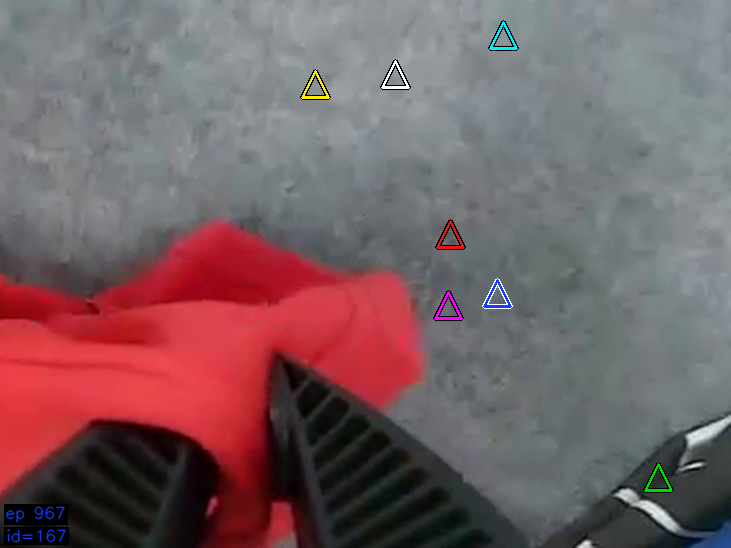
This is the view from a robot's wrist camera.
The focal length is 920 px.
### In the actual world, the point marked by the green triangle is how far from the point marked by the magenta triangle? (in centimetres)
~10.0cm.

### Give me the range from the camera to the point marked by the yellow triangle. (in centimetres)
~33.2cm.

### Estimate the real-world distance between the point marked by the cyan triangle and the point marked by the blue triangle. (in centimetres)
~10.1cm.

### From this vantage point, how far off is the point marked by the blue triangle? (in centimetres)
~34.8cm.

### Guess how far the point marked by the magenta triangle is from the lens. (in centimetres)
~34.1cm.

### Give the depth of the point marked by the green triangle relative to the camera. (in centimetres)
~35.1cm.

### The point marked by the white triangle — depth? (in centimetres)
~34.3cm.

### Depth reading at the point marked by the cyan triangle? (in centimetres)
~35.9cm.

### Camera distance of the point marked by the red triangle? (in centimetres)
~34.4cm.

